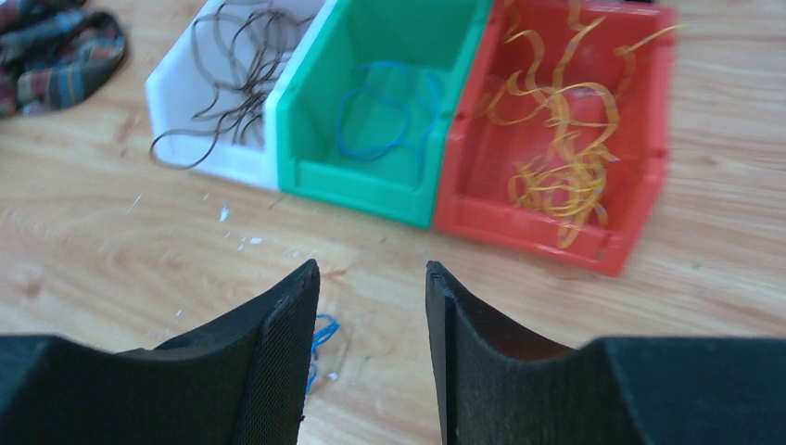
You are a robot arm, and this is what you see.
* **jaw tip to the green plastic bin at 421,34 distance:** 26.5 centimeters
* **the red plastic bin at 478,215 sideways correction:** Right 6.4 centimeters
* **the red plastic bin at 478,215 observed depth:** 25.9 centimeters
* **end effector lateral offset to the white plastic bin at 178,88:** Left 16.9 centimeters
* **fingers to the white plastic bin at 178,88 forward along the gripper's pointing direction:** 21.2 centimeters
